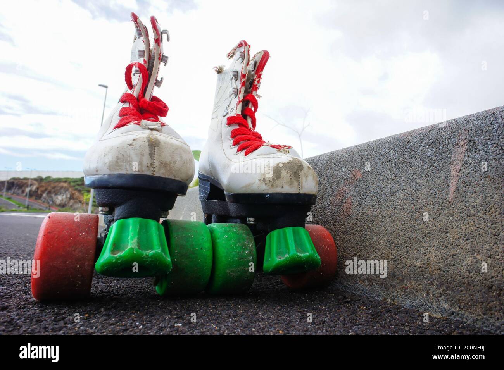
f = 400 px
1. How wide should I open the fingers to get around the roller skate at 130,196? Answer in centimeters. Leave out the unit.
10.2
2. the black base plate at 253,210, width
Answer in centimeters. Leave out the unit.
6.5
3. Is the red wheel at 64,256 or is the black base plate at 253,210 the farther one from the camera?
black base plate
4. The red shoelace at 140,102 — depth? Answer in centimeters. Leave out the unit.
37.5
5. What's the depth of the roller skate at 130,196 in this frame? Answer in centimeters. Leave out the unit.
31.6
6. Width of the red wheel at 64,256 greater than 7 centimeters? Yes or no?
No.
